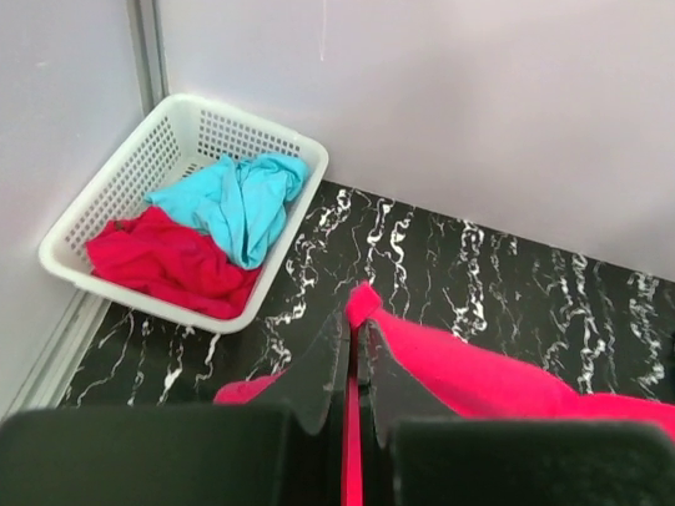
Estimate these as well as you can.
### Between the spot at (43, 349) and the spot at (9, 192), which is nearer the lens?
the spot at (9, 192)

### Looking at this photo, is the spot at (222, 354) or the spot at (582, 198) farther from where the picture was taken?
the spot at (582, 198)

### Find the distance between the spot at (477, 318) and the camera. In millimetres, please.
759 mm

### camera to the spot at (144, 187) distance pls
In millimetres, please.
728 mm

